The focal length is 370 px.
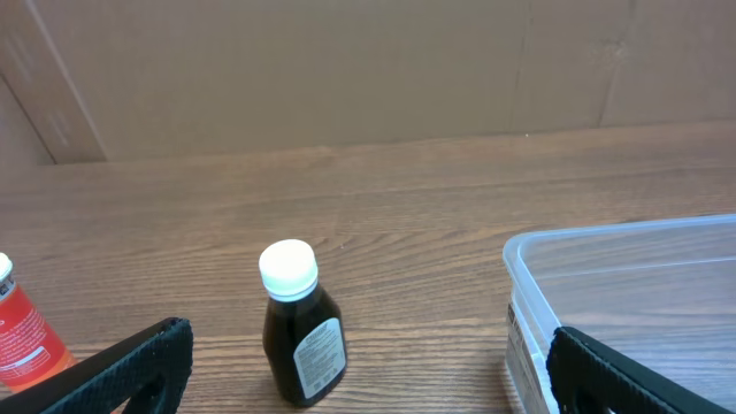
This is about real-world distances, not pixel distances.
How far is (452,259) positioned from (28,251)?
461 mm

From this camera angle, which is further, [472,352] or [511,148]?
[511,148]

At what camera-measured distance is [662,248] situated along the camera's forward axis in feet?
0.755

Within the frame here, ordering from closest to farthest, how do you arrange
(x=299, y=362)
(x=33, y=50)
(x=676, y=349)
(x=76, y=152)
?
1. (x=299, y=362)
2. (x=676, y=349)
3. (x=33, y=50)
4. (x=76, y=152)

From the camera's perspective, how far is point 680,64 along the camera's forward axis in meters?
0.550

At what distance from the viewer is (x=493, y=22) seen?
1.683 feet

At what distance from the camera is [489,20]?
511 millimetres

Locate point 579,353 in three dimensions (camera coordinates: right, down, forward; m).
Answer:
(0.047, 0.033, 0.083)

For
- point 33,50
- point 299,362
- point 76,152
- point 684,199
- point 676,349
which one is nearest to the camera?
point 299,362

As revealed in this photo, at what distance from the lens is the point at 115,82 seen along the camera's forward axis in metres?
0.543

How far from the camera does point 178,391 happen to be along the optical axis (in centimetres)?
9.0

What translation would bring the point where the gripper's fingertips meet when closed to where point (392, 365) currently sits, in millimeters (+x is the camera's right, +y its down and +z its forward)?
(17, 77, 169)

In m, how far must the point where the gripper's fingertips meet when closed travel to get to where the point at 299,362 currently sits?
0.140

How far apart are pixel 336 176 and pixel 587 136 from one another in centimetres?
39.4

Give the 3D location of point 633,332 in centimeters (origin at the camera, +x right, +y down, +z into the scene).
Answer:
(19.5, 9.2, 27.3)

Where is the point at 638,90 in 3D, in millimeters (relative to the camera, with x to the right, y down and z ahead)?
(415, -182, 569)

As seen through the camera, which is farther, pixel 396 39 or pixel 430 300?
pixel 396 39

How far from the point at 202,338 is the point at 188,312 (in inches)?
1.46

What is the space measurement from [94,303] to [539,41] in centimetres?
62.0

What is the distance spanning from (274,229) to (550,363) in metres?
0.355

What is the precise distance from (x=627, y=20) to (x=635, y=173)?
224 mm

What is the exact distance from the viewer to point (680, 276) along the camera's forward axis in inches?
9.62

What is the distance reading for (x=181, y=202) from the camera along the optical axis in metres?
0.481

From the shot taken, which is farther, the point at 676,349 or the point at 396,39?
the point at 396,39

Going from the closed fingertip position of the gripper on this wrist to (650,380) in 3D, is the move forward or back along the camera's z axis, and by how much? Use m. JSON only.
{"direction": "back", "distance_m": 0.029}

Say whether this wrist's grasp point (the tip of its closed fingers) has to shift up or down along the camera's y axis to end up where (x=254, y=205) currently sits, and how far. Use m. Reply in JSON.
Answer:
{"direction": "up", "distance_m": 0.037}

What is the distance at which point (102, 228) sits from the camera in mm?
439
